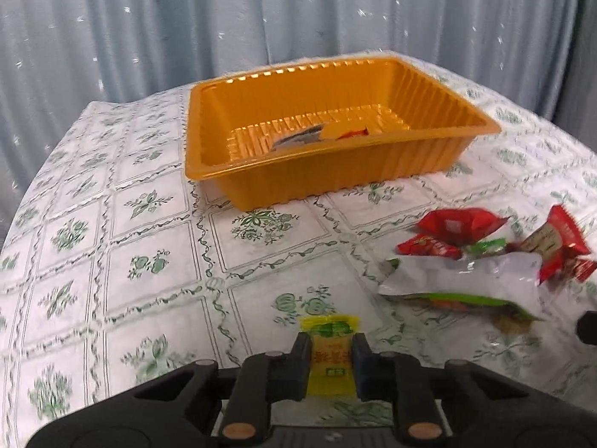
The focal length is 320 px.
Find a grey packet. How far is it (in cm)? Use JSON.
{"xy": [298, 137], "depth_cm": 21.3}
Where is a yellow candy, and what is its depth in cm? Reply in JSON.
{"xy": [331, 356], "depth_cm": 14.1}
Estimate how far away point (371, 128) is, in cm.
35.0
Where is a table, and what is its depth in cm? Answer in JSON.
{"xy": [128, 249], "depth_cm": 23.1}
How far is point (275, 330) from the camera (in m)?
0.186
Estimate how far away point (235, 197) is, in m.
0.237
